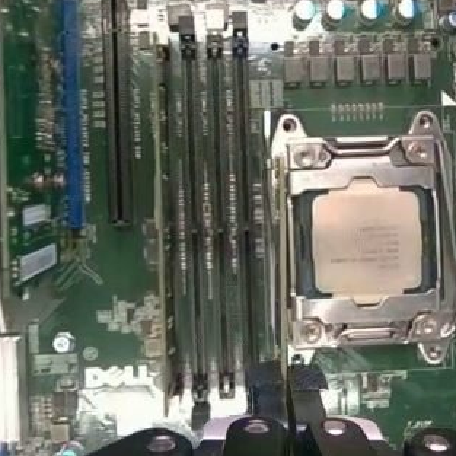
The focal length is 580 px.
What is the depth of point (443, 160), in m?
0.23
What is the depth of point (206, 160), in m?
0.23
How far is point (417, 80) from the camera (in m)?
0.23
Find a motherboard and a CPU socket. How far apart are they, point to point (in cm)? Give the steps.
Motherboard: at (127, 152), depth ≈ 22.6 cm
CPU socket: at (370, 271), depth ≈ 22.6 cm
Gap across the image ≈ 10.6 cm
Depth gap = 22.6 − 22.6 = 0.0 cm
Total distance = √(gap across the image² + depth gap²) = √(10.6² + 0.0²) = 10.6 cm
